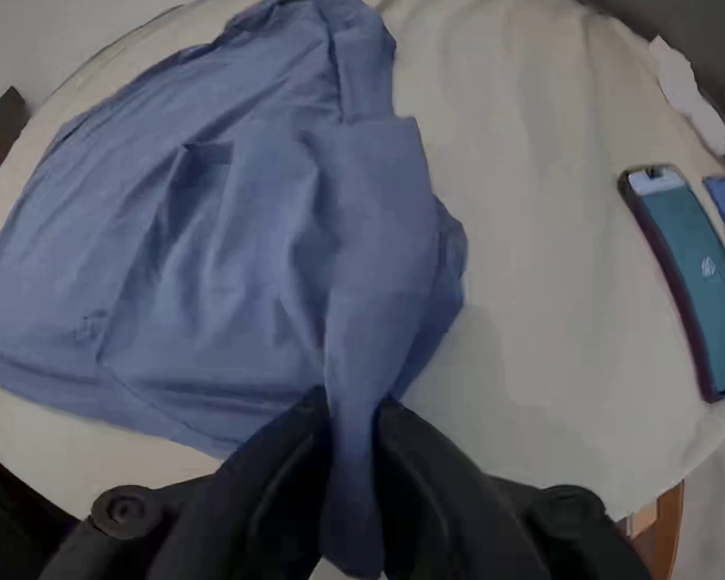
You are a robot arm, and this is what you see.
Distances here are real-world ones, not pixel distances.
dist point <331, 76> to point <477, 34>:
18.4 cm
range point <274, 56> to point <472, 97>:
20.4 cm
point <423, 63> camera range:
21.5 cm
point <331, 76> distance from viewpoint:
20.6 cm
